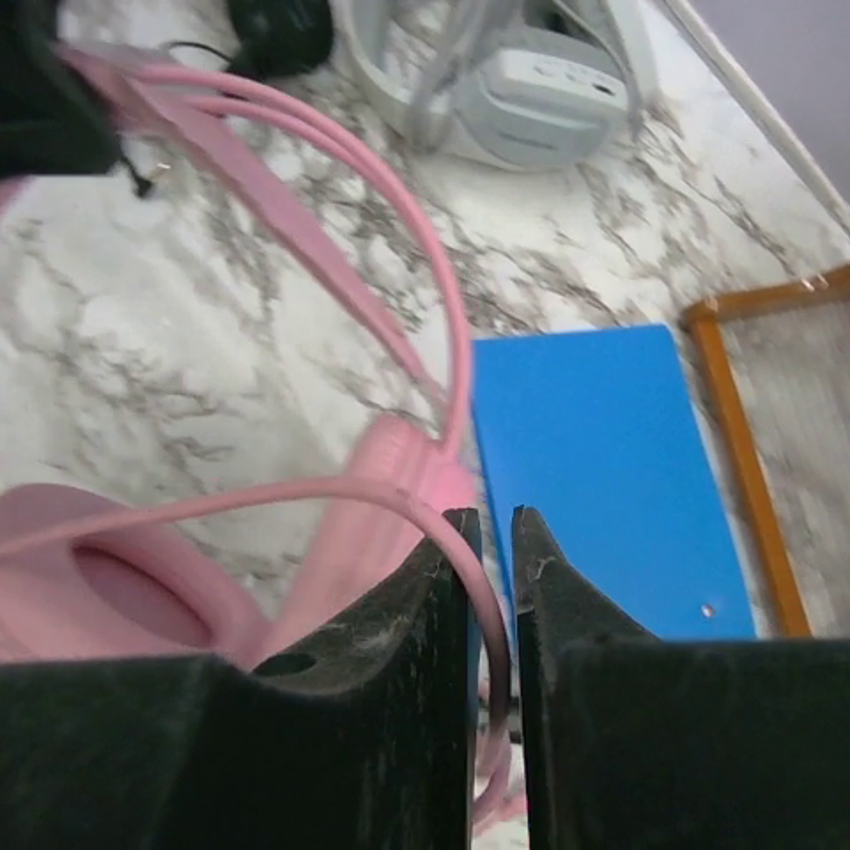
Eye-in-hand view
(1) If the arm is centered on the small black headphones at pixel (287, 36) and needs to be centered on the grey-white headphones at pixel (530, 84), does it move right or left in the camera view?
Solution: Right
(2) Measuring sideways from the pink headphones at pixel (62, 574), which edge of the frame, right or left, could a ruler reach only in the longest distance?
Solution: Right
(3) To approach the grey-white headphones at pixel (530, 84) from the side facing the pink headphones at pixel (62, 574), do I come in from the left or right, in the camera view?
Solution: Left
(4) A list sorted from nearest to farthest from the camera puts the small black headphones at pixel (287, 36) before the pink headphones at pixel (62, 574). Is that order correct or wrong?
Solution: Wrong
(5) Because of the small black headphones at pixel (287, 36), which side of the frame is the safe lane, left or right?
Solution: Right
(6) Subtracting the camera distance of the pink headphones at pixel (62, 574) from that of the small black headphones at pixel (287, 36), is the result negative or positive?
Solution: Positive
